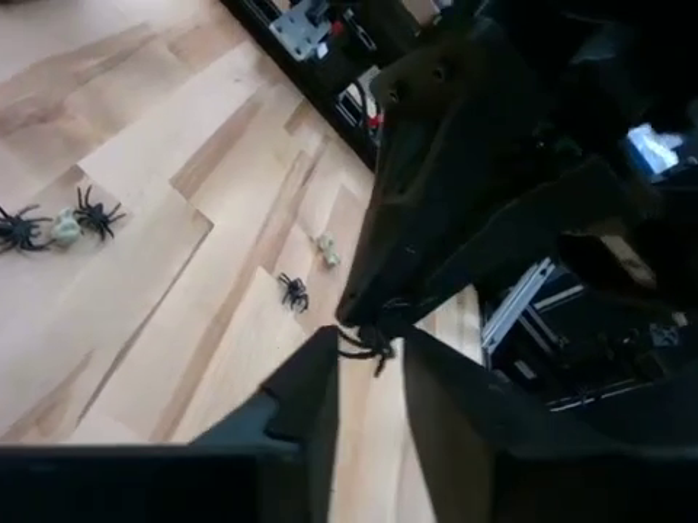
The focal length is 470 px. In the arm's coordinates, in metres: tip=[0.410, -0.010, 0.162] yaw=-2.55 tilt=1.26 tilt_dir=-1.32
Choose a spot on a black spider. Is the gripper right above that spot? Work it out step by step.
Black spider: at (13, 230)
Where the gripper would land: (63, 503)
Gap right in the picture ≈ -0.071 m
Gap up in the picture ≈ 0.108 m
Picture right, in the arm's axes = (cos(yaw), sin(yaw)) = (cos(-2.55), sin(-2.55)) = (-0.830, -0.558)
Picture up, in the arm's axes = (-sin(yaw), cos(yaw)) = (0.558, -0.830)
Move = gap right · picture right + gap up · picture up = -0.071 · (-0.830, -0.558) + 0.108 · (0.558, -0.830) = (0.119, -0.050) m
Goal = tip + move = (0.410, -0.010) + (0.119, -0.050) = (0.529, -0.060) m
Length of the move = √(0.119² + (-0.050)²) = 0.129 m
Lined up (within 0.02 m)? 0.129 ≥ 0.02, so no
